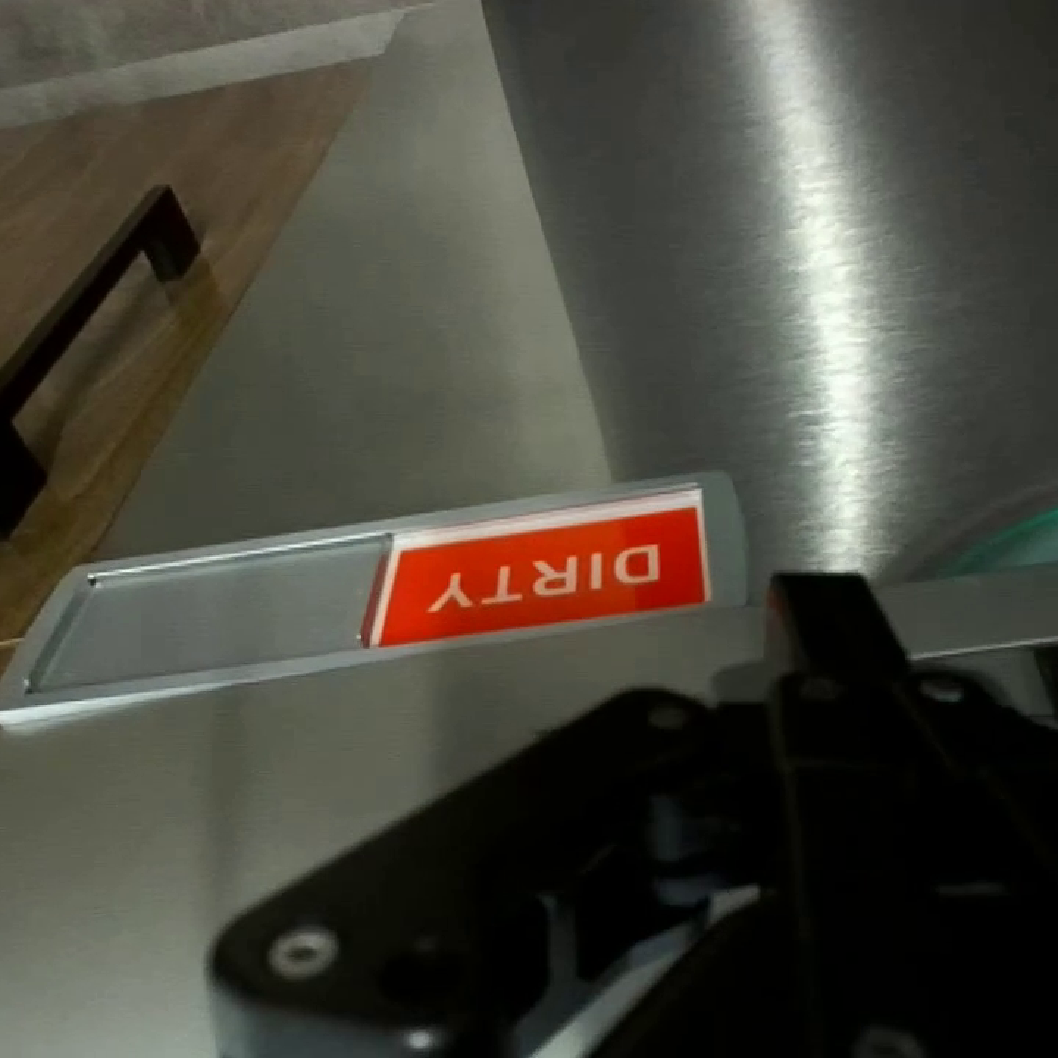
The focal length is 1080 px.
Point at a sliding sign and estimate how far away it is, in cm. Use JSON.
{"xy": [607, 560], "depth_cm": 25.1}
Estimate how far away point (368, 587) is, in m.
0.258
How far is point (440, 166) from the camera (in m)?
0.500
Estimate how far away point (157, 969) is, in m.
0.189
